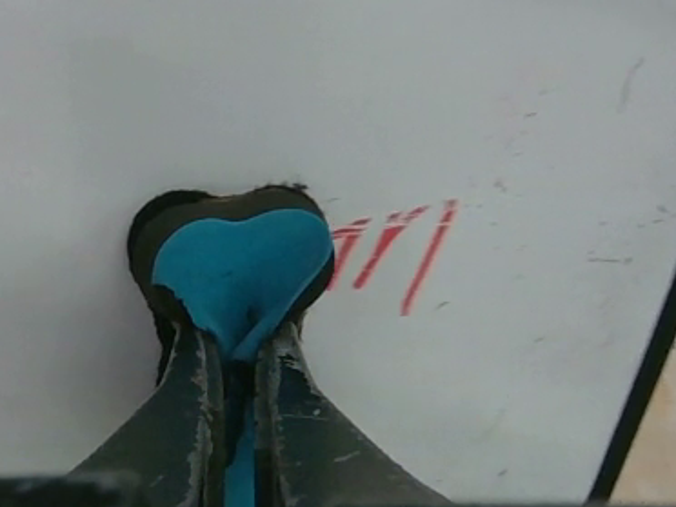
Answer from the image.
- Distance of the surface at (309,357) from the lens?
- roughly 18.3cm
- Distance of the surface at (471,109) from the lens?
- roughly 16.1cm
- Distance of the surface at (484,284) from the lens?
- roughly 18.4cm
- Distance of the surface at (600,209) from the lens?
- roughly 17.9cm
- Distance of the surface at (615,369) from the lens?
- roughly 20.5cm
